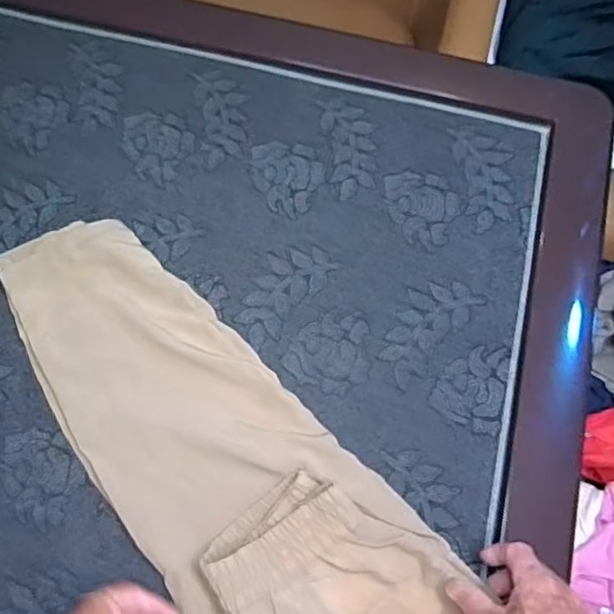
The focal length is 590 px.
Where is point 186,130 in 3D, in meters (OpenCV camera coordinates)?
(-0.164, -0.221, 0.769)

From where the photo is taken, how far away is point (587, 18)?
1.10 meters

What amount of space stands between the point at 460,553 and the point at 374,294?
0.972ft

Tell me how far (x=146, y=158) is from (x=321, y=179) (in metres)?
0.22

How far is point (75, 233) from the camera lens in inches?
26.40

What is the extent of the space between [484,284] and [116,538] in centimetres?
50.5

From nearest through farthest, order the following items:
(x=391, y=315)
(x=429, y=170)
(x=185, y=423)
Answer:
(x=185, y=423)
(x=391, y=315)
(x=429, y=170)

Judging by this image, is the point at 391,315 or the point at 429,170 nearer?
the point at 391,315

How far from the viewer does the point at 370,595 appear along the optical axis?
0.57m

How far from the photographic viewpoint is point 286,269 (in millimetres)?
710

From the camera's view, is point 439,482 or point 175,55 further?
point 175,55

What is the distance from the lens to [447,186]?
2.579 ft

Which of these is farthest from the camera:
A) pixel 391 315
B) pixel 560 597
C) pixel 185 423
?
pixel 391 315

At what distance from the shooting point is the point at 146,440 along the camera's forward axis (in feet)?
1.93

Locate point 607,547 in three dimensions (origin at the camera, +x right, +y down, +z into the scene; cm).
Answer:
(38.9, 32.8, 83.5)

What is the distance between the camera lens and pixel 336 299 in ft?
2.32

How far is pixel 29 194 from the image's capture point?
70.4 centimetres

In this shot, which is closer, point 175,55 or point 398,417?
point 398,417

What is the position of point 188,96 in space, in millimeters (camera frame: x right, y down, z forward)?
(-163, -268, 784)

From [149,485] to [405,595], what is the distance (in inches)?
10.79

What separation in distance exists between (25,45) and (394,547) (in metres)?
0.79

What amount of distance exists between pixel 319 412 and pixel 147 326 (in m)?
0.21

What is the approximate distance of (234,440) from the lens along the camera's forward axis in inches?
24.09
